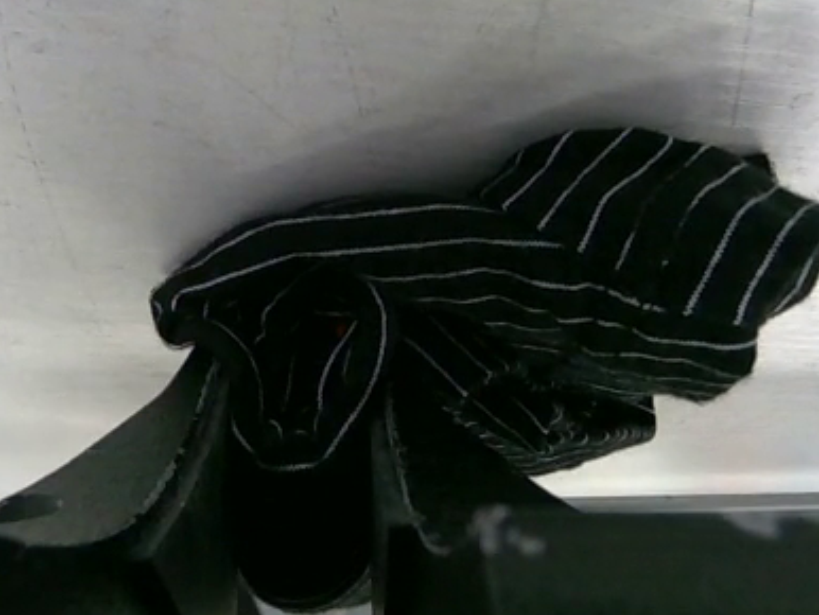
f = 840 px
How far are the fingers' ends from the striped fabric at (612, 276) in mm? Answer: Distance is 58mm.
